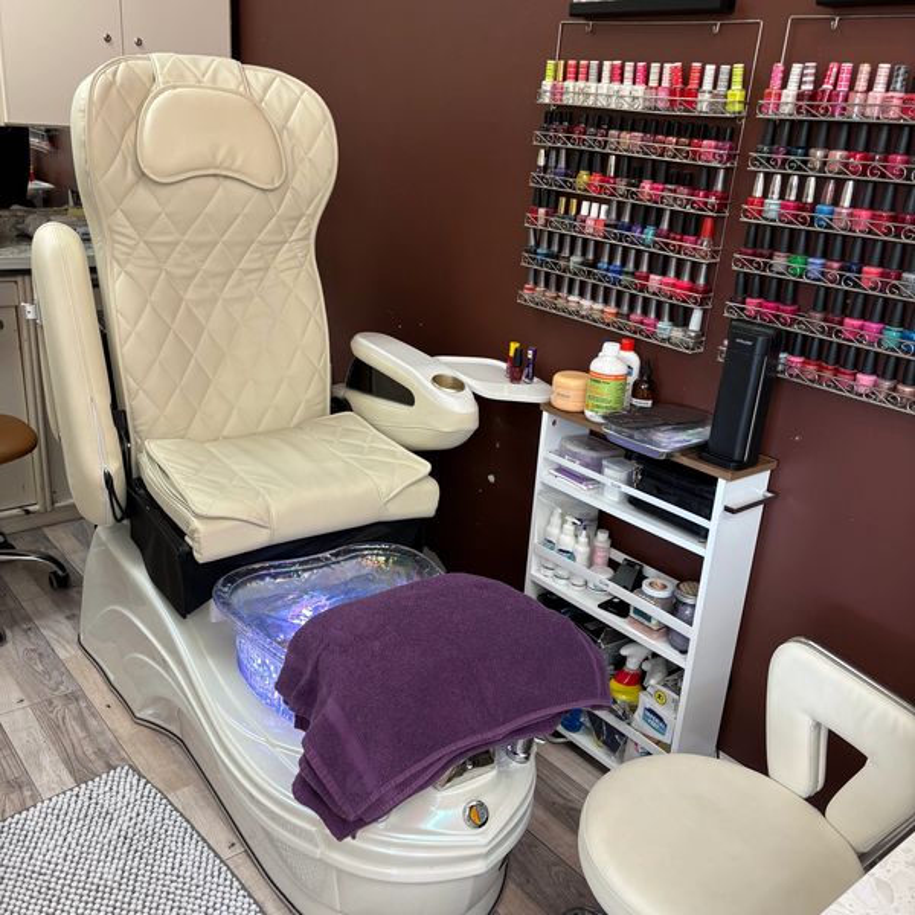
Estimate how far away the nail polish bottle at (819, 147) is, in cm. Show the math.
Opposite edges: (823, 122), (814, 171)
Physical size: about 9.0 cm
Size in pixels = sqrt((823 - 814)^2 + (171 - 122)^2) = 50 px
Focal length: about 910 px
Distance from the camera = focal length * physical size / size in pixels = 910 * 9.0 / 50 = 163.8 cm
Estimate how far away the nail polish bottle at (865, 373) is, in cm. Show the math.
Opposite edges: (865, 351), (865, 394)
Physical size: about 7.9 cm
Size in pixels = 394 - 351 = 43 px
Distance from the camera = focal length * physical size / size in pixels = 910 * 7.9 / 43 = 167.2 cm
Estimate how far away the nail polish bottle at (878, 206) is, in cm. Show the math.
Opposite edges: (875, 183), (875, 236)
Physical size: about 9.3 cm
Size in pixels = 236 - 183 = 53 px
Distance from the camera = focal length * physical size / size in pixels = 910 * 9.3 / 53 = 159.7 cm
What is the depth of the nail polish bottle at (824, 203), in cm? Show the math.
Opposite edges: (829, 179), (821, 227)
Physical size: about 8.9 cm
Size in pixels = sqrt((829 - 821)^2 + (227 - 179)^2) = 49 px
Distance from the camera = focal length * physical size / size in pixels = 910 * 8.9 / 49 = 165.3 cm
